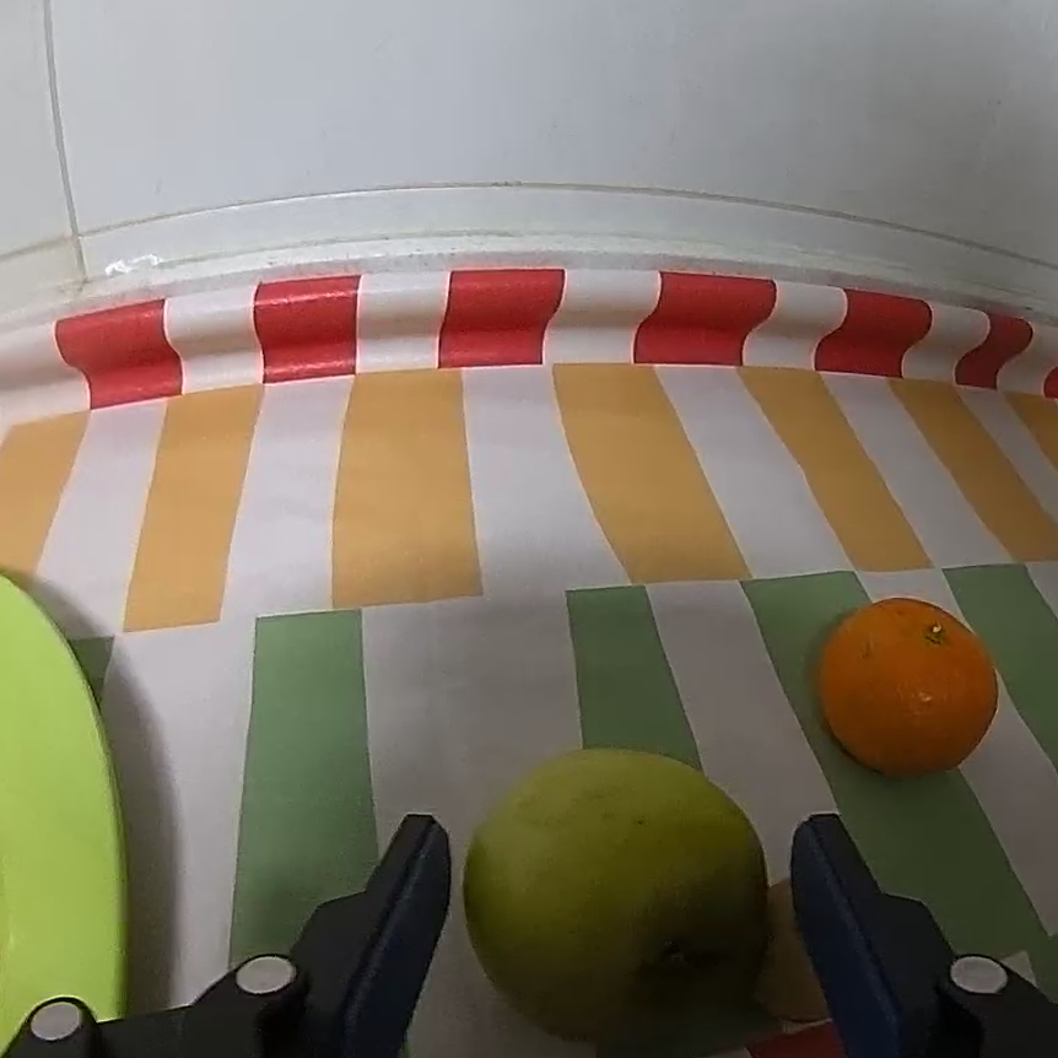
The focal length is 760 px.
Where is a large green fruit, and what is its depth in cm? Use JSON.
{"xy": [611, 876], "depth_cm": 9.9}
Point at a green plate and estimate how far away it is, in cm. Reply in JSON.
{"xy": [11, 782], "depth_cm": 11.9}
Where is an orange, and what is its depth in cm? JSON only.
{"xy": [905, 676], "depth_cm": 15.2}
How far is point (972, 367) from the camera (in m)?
0.296
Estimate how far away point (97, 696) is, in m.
0.149
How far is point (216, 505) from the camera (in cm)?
19.3
